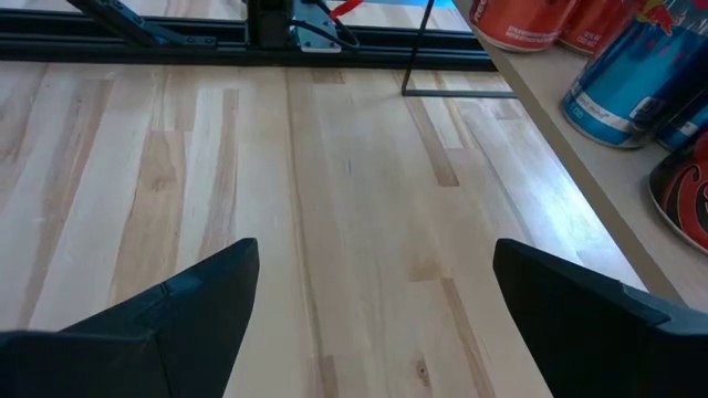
In the wrist camera image, the vertical offset of the red can @ 679,175 from the gripper's pointing line is 0.3in up.
To reach the red can @ 679,175, the hand has to go right.
